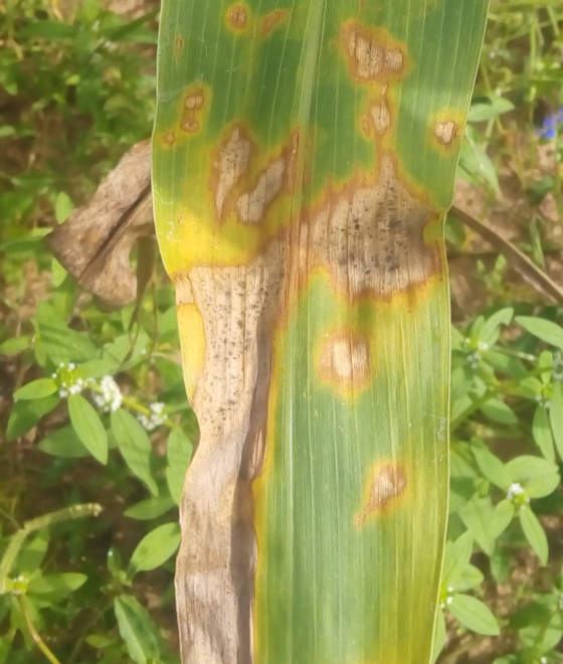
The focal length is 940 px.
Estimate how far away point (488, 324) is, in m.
0.332
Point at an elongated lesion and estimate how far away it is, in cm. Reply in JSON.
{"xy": [382, 490], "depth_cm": 25.9}
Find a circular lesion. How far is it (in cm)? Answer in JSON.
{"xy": [345, 362], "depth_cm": 26.3}
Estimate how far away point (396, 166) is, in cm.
26.7
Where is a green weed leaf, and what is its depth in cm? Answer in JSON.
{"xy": [134, 446], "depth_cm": 30.6}
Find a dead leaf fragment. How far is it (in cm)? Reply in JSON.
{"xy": [110, 230], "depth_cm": 27.9}
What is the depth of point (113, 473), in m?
0.352
